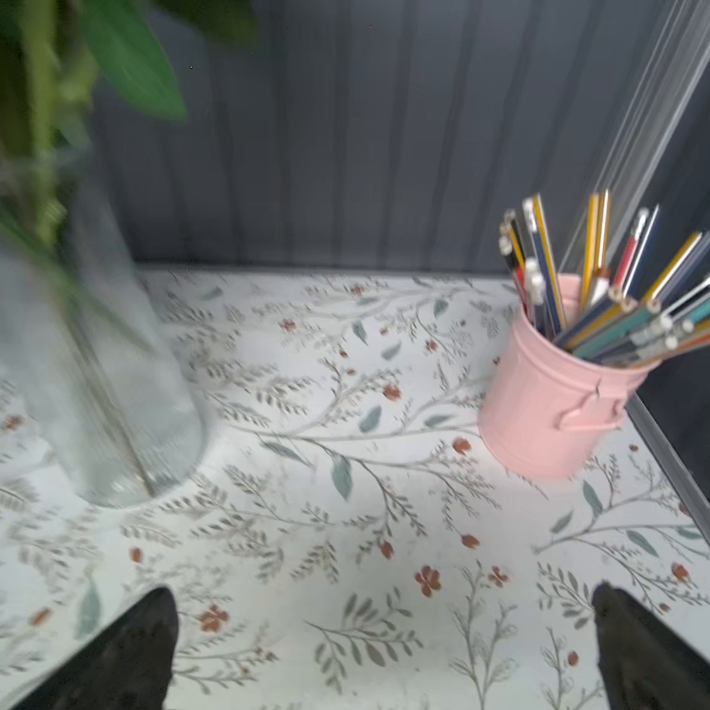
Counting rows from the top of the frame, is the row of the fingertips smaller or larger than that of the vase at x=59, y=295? larger
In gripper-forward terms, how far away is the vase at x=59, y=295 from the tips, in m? 0.127 m
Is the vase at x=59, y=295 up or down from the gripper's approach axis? up
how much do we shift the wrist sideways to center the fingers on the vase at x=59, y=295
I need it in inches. left by 6.2 in
